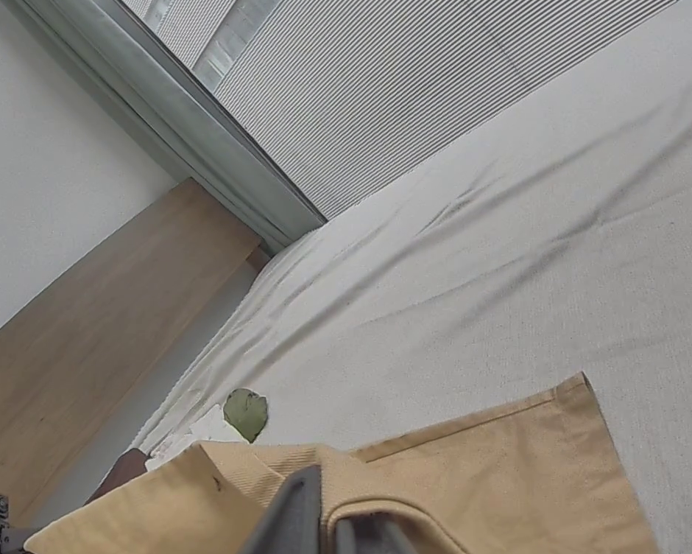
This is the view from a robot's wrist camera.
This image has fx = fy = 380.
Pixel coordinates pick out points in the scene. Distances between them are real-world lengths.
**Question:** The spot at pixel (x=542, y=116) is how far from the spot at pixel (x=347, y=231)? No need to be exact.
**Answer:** ~56 centimetres

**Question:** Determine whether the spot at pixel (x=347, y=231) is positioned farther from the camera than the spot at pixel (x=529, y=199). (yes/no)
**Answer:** Yes

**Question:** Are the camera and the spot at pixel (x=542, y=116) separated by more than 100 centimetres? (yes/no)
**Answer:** No

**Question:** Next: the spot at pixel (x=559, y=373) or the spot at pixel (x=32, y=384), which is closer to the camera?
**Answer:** The spot at pixel (x=559, y=373)

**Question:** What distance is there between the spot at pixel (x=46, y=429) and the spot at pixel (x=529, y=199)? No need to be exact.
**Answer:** ~117 centimetres

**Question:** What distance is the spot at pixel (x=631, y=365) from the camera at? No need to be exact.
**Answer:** ~21 centimetres

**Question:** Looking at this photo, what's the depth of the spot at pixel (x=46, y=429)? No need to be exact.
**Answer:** ~78 centimetres

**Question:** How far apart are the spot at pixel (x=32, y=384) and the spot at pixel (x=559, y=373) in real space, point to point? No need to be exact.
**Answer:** ~115 centimetres

